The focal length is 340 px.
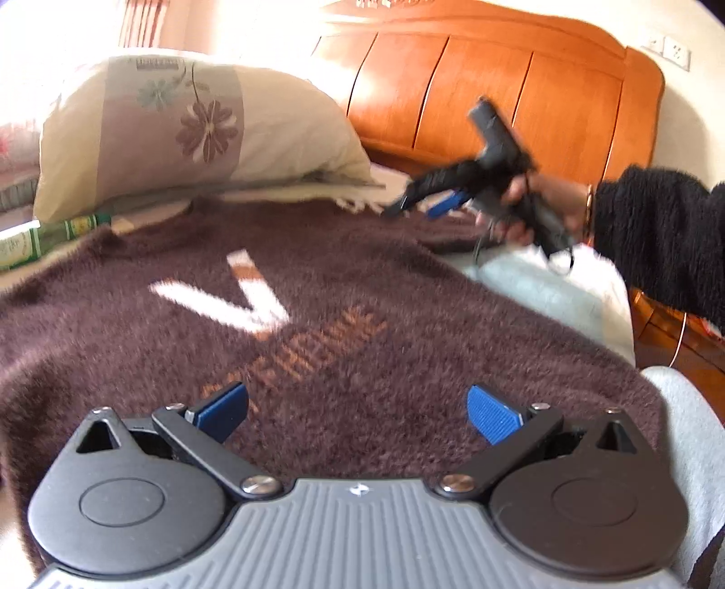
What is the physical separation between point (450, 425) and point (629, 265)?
264 mm

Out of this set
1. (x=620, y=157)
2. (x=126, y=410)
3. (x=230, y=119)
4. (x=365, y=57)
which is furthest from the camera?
(x=365, y=57)

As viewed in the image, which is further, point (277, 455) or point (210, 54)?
point (210, 54)

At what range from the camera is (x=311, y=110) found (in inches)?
23.25

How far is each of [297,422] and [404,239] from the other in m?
0.262

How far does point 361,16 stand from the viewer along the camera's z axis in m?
0.903

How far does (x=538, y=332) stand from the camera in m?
0.301

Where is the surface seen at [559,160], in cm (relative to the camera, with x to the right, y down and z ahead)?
(50.2, -36.4, 67.6)

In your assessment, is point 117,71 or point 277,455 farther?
point 117,71

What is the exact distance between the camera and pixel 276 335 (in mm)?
238

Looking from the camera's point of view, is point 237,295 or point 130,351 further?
point 237,295

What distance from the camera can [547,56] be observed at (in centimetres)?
62.2

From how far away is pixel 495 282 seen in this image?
40.4 cm

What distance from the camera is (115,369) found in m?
0.178

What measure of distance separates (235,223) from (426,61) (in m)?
0.847

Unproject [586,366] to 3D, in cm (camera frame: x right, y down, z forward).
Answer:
(21.9, 5.8, 26.8)

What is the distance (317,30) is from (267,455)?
4.795 feet

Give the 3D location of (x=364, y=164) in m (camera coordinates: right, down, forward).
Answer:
(0.013, -0.316, 0.709)

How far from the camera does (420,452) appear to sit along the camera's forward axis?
0.574 feet

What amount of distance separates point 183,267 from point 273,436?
20.7 centimetres

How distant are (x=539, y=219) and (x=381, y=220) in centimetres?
22.8

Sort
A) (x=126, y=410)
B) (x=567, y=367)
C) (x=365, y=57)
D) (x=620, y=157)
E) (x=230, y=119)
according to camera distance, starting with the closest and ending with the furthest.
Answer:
(x=126, y=410), (x=567, y=367), (x=230, y=119), (x=620, y=157), (x=365, y=57)

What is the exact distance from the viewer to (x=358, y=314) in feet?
0.905
